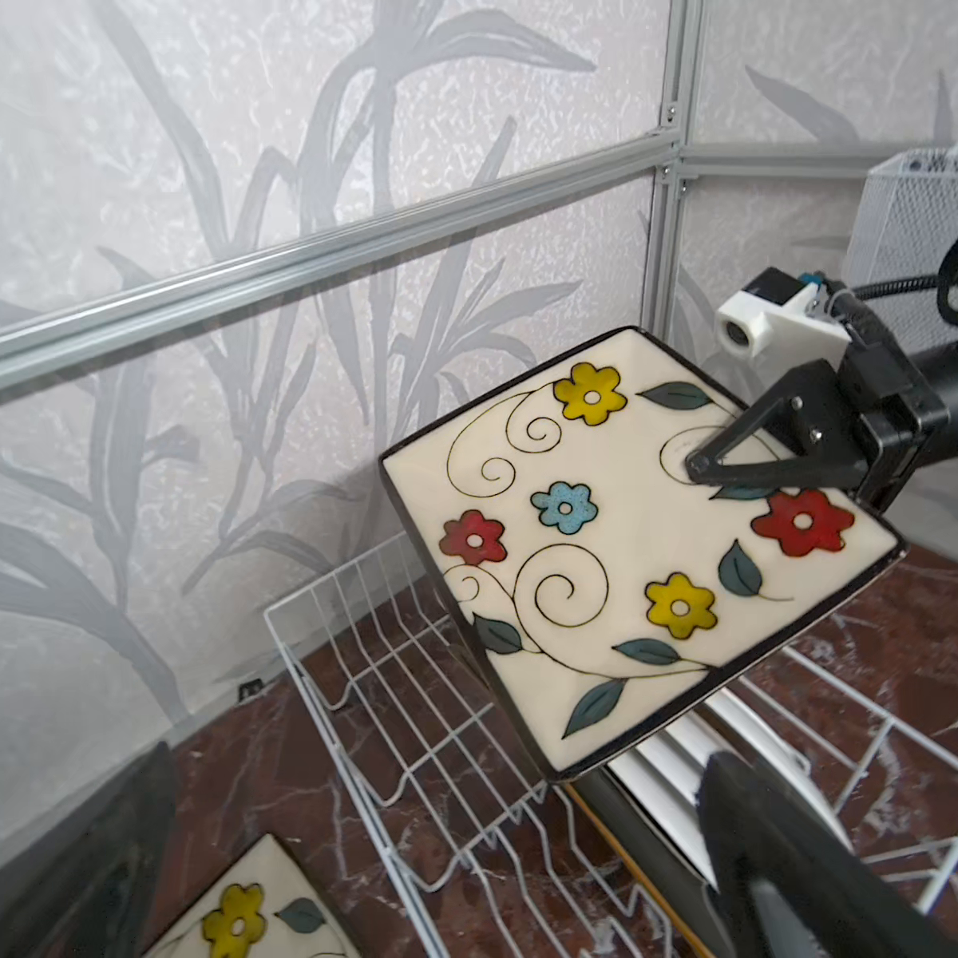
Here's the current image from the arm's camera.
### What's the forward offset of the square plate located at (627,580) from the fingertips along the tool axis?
169 mm.

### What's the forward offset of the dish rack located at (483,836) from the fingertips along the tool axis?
213 mm.

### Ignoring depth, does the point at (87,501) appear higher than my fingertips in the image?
Yes.

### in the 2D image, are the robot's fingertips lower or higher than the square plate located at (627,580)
Lower.

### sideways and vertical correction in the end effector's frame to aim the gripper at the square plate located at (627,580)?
104 mm to the right / 86 mm down.

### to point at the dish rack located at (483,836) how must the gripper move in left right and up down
43 mm to the right / 362 mm down.

